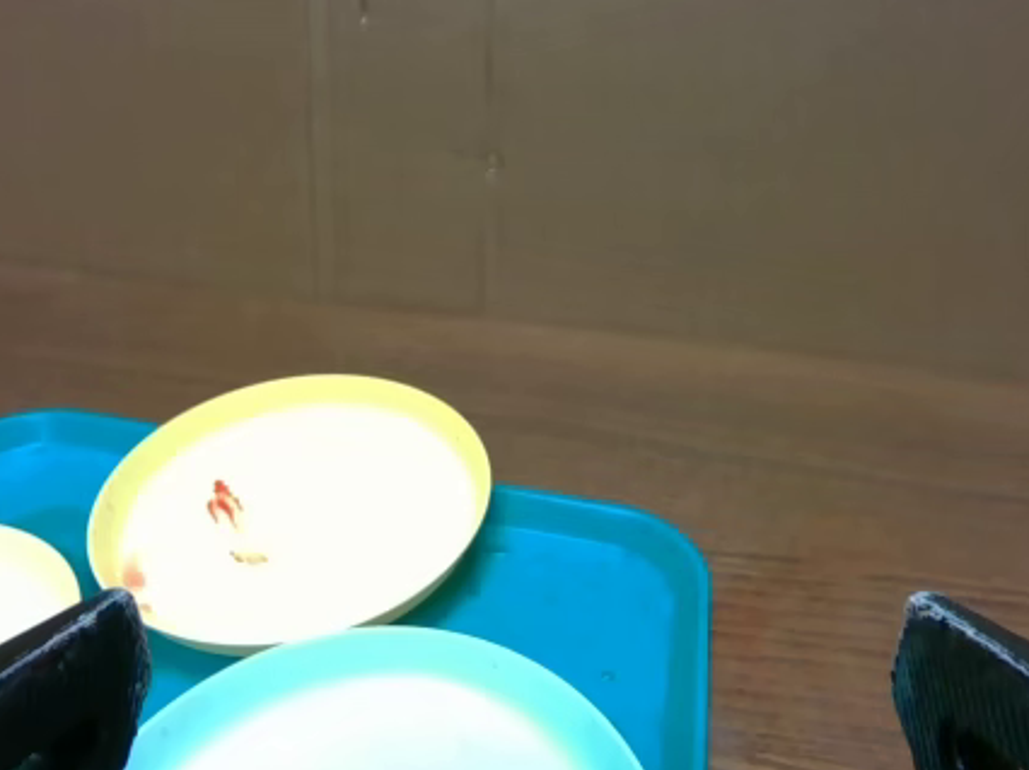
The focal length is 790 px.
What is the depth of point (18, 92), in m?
0.677
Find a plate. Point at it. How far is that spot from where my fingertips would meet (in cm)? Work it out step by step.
Where the fingertips would meet: at (515, 634), depth ≈ 9.5 cm
Plate: at (370, 703), depth ≈ 28.9 cm
Forward = object depth − fingertip depth = 28.9 − 9.5 = 19.4 cm
Right of the fingertips ≈ -5.4 cm
Down from the fingertips ≈ 9.7 cm
Total distance = √(forward² + right² + down²) = √(19.4² + (-5.4)² + 9.7²) = 22.4 cm
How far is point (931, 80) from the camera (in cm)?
52.4
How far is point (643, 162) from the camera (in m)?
0.586
